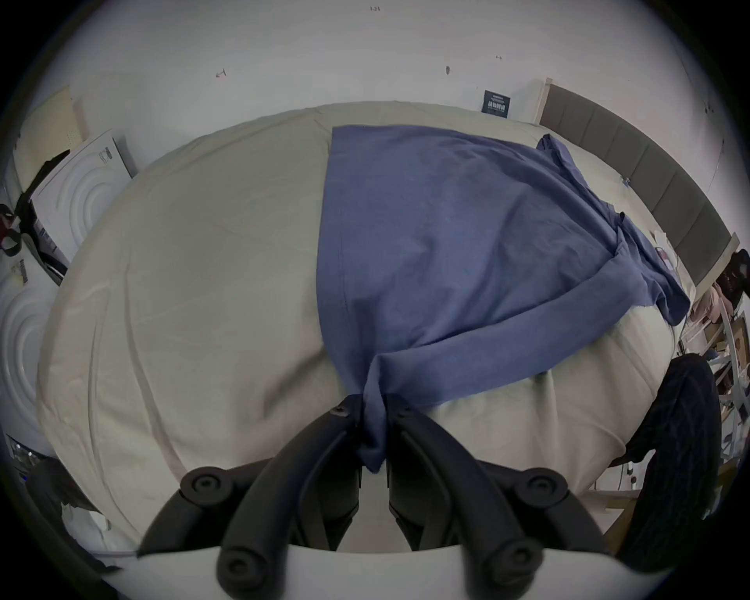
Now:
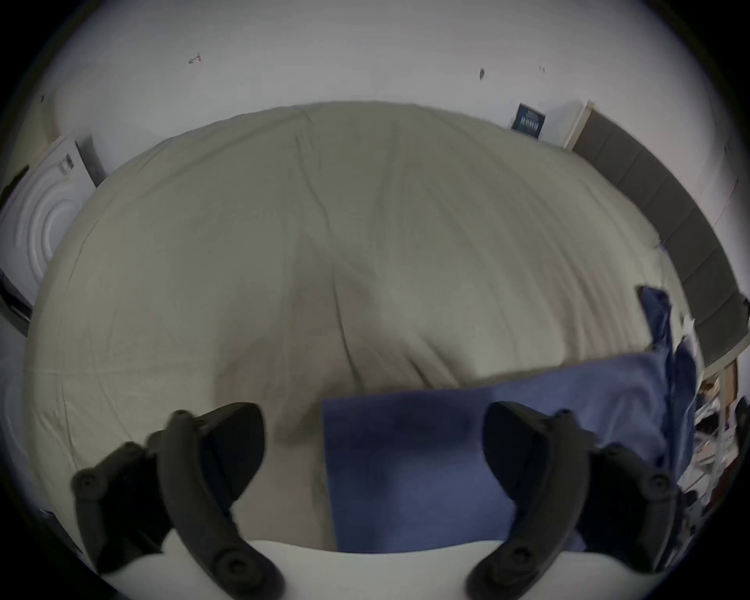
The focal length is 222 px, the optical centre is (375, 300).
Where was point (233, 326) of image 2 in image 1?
[304, 164]
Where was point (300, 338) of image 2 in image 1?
[334, 162]
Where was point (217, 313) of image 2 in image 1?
[295, 163]
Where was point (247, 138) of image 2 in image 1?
[285, 124]
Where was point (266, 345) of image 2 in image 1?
[320, 164]
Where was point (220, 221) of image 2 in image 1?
[288, 147]
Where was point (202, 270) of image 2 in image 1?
[284, 157]
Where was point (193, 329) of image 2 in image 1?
[283, 168]
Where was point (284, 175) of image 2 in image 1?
[318, 133]
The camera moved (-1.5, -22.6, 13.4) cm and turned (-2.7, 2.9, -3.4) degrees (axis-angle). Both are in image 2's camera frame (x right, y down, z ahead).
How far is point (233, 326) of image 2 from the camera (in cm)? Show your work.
Match in image 1: (304, 164)
Lens distortion: too large to triangulate
Estimated depth ≈ 11.5 cm
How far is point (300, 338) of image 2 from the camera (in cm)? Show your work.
Match in image 1: (334, 162)
Lens distortion: too large to triangulate
Estimated depth ≈ 11.7 cm
